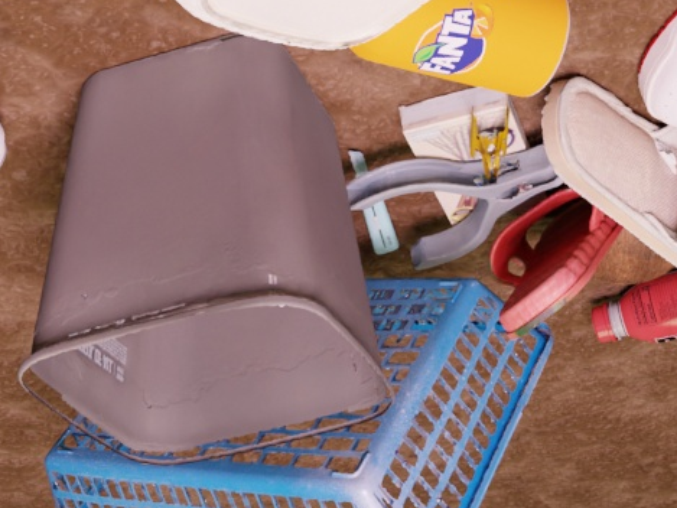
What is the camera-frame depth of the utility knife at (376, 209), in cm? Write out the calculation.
Opposite edges: (355, 149), (388, 253)
Actual size across the line of sight: about 8.8 cm
Size in the image = sqrt((388 - 355)^2 + (253 - 149)^2) = 109 px
Focal length: about 1320 px
Depth = focal length * actual size / size in the image = 1320 * 8.8 / 109 = 106.6 cm
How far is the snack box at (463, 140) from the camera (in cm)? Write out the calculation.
Opposite edges: (404, 105), (464, 218)
Actual size across the line of sight: about 9.8 cm
Size in the image = sqrt((464 - 404)^2 + (218 - 105)^2) = 128 px
Depth = focal length * actual size / size in the image = 1320 * 9.8 / 128 = 101.1 cm
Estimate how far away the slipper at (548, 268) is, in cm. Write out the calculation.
Opposite edges: (499, 321), (617, 223)
Actual size across the line of sight: about 11.7 cm
Size in the image = sqrt((617 - 499)^2 + (321 - 223)^2) = 153 px
Depth = focal length * actual size / size in the image = 1320 * 11.7 / 153 = 100.9 cm
